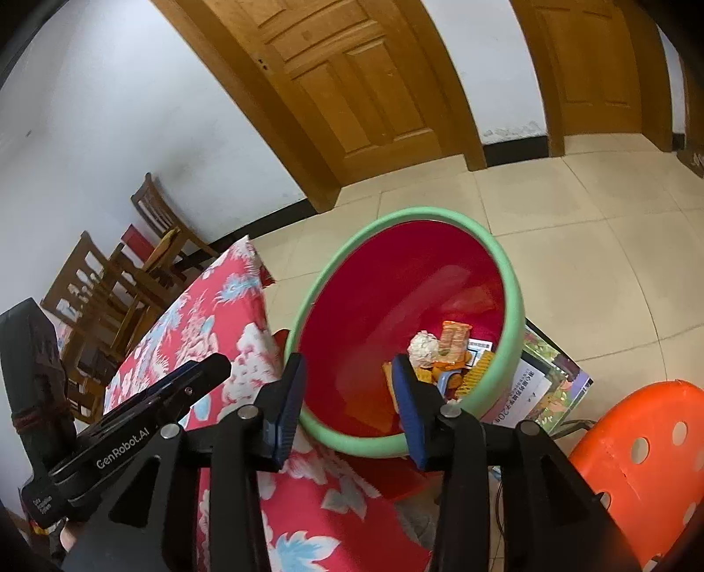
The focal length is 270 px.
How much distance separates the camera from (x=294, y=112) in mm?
1252

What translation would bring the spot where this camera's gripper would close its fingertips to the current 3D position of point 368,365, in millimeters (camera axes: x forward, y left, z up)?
(271, -27, -76)

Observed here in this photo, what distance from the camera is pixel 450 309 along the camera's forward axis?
1.325 ft

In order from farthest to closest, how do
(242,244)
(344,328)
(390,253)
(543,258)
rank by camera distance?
(543,258) → (242,244) → (344,328) → (390,253)

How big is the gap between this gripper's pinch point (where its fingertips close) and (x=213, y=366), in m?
0.092

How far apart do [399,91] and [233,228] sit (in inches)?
56.73

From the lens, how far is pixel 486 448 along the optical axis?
2.57 inches

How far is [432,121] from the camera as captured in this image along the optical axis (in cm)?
116.1

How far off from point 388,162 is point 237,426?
1.582 m

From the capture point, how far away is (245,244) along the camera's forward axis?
46.6 centimetres

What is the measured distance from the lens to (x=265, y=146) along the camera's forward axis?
125.7 centimetres

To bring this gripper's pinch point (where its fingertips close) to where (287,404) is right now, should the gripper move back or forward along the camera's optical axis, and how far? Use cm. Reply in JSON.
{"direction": "back", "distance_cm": 4.0}

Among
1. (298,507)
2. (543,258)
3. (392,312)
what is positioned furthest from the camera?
(543,258)

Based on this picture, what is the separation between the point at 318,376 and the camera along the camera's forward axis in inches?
12.27

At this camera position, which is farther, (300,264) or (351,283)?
(300,264)

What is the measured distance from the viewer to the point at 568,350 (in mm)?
534

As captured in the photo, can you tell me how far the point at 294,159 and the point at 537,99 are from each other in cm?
124.7

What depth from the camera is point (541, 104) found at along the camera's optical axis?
739 mm

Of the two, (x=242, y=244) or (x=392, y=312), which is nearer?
(x=392, y=312)

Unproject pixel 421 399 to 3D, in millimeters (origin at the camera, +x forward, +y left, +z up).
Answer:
(87, -25, -38)

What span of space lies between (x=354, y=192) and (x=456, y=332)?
131.6 cm

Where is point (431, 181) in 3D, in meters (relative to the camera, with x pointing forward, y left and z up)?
(1.235, -0.413, 0.551)

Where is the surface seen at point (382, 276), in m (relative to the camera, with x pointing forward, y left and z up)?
(0.356, -0.043, 0.021)

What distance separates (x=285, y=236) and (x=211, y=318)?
1350 millimetres

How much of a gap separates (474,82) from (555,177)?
21.16 inches

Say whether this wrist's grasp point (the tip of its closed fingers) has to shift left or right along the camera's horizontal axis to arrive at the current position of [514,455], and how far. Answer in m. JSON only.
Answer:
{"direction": "right", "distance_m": 0.049}

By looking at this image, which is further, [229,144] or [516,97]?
[229,144]
